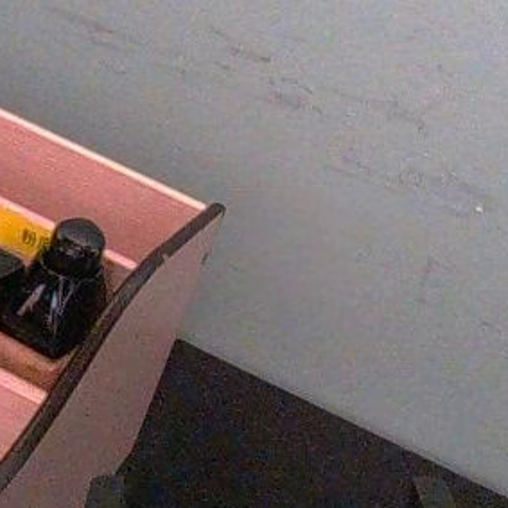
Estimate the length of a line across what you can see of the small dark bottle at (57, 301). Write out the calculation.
Physical span: about 4.2 cm
Edge pixels: (31, 347), (99, 229)
Span in pixels = sqrt((99 - 31)^2 + (347 - 229)^2) = 136 px
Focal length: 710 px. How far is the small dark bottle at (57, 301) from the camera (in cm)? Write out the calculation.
Depth = focal length * physical span / span in pixels = 710 * 4.2 / 136 = 21.9 cm
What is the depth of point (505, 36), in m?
0.353
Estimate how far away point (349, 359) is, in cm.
44.0
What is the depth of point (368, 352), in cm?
43.5
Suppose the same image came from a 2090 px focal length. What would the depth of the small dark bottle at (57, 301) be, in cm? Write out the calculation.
Depth = focal length * physical span / span in pixels = 2090 * 4.2 / 136 = 64.5 cm
